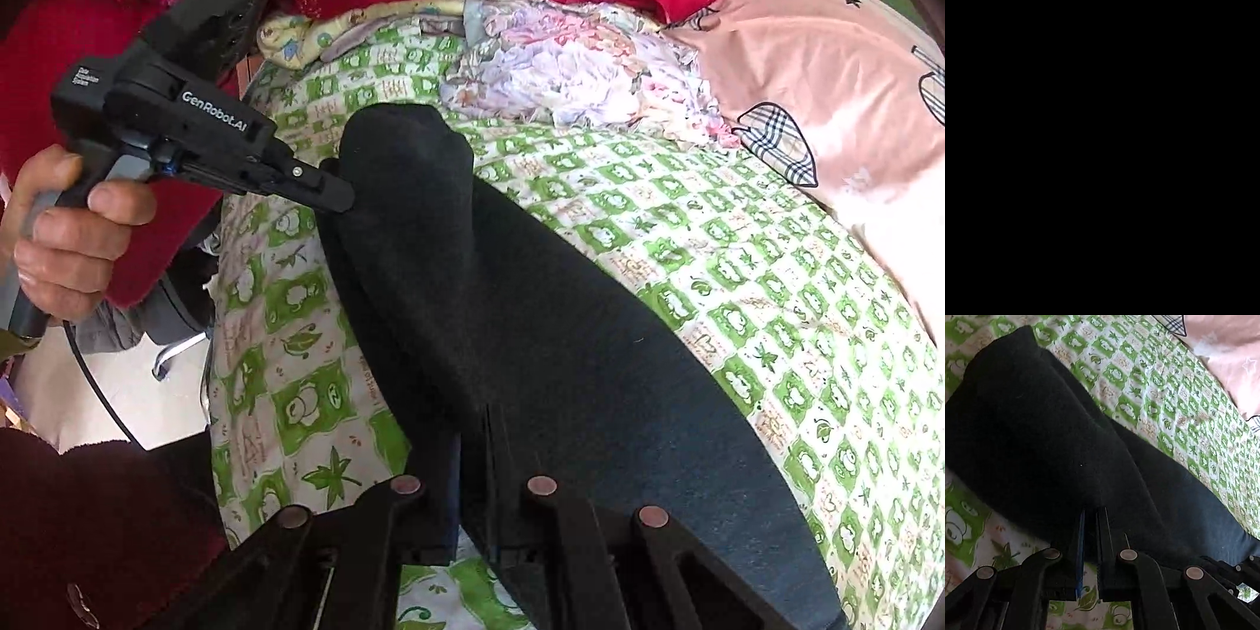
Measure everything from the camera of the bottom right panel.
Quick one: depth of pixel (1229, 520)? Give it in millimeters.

It's roughly 326 mm from the lens.

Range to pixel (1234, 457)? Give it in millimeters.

About 564 mm from the camera.

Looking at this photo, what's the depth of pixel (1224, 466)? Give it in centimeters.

Roughly 48.1 cm.

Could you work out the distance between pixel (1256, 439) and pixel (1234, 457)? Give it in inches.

It comes to 9.1 in.

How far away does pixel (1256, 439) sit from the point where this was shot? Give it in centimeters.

Pixel (1256, 439) sits about 66.4 cm away.

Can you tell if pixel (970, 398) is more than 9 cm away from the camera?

Yes.

